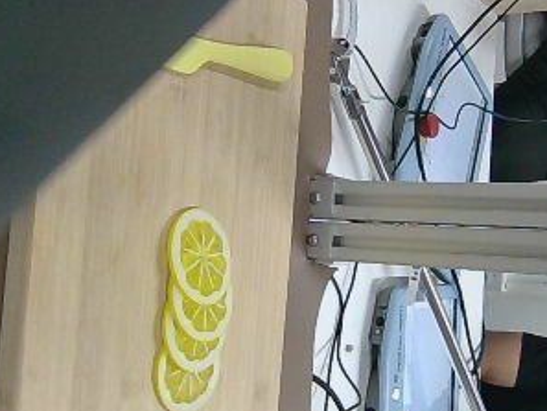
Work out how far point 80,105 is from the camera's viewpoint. Approximately 7.4cm
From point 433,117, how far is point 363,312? Approximately 24.8cm
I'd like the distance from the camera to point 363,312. Approximately 97.6cm
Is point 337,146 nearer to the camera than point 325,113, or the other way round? Point 325,113
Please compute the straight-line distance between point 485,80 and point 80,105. Approximately 127.3cm
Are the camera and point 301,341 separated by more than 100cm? No
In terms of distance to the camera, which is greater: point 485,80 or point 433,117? Point 485,80
